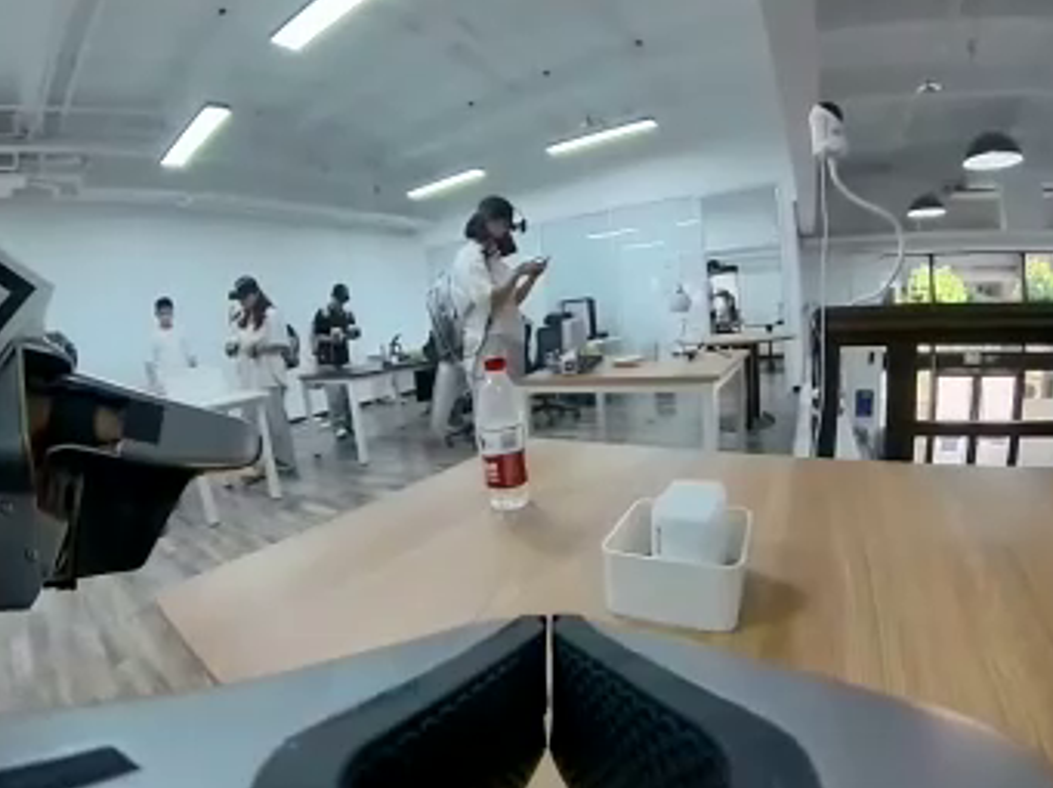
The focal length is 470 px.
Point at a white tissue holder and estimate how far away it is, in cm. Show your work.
Location: (683, 594)
Edges: (602, 557), (746, 571)
Size in pixels = sqrt((746 - 602)**2 + (571 - 557)**2) = 145 px
Real size ~ 12.4 cm
Distance = focal length * real size / size in pixels = 470 * 12.4 / 145 = 40.2 cm
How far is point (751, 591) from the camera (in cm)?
41.9
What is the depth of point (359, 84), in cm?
405.1
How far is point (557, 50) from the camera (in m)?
3.935
